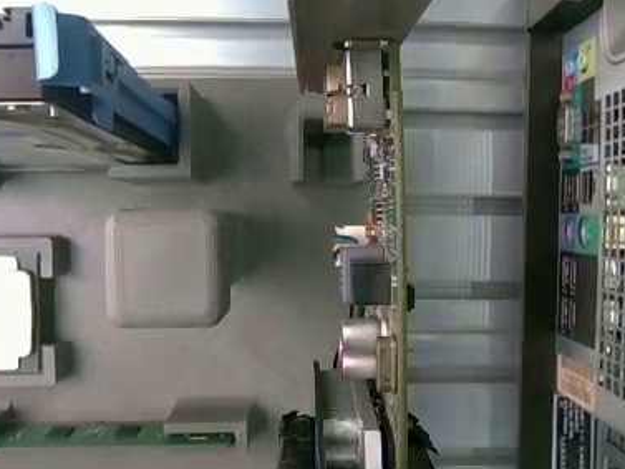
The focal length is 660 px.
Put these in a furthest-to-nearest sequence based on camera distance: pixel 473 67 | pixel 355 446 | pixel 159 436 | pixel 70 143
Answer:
pixel 473 67
pixel 159 436
pixel 70 143
pixel 355 446

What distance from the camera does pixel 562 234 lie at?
0.928 feet

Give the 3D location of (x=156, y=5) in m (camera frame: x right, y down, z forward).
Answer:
(-0.072, -0.105, 0.301)

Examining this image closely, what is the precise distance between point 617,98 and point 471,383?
0.143 metres

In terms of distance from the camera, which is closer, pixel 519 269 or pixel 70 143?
pixel 70 143

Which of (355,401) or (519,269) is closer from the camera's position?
(355,401)

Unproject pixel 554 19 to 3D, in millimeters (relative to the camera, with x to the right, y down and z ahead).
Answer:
(100, -89, 269)

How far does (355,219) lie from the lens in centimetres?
29.8

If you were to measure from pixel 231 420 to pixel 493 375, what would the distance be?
12.4 cm

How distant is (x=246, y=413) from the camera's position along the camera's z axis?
0.288 m

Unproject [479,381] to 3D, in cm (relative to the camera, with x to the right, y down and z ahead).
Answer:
(7.9, 7.0, 30.6)

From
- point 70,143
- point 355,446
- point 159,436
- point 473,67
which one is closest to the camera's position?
point 355,446

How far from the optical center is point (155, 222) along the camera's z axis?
15.8 cm

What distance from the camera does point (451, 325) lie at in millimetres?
305

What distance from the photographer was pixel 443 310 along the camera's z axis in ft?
1.002

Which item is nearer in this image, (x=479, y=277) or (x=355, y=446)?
(x=355, y=446)

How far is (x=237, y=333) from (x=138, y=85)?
0.133m

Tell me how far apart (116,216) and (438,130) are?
0.184 meters

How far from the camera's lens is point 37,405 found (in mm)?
298

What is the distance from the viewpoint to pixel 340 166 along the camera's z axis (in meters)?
0.268

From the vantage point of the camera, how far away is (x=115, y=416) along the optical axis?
0.299 metres

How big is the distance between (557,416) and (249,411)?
13.9cm

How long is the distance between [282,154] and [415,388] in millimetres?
126
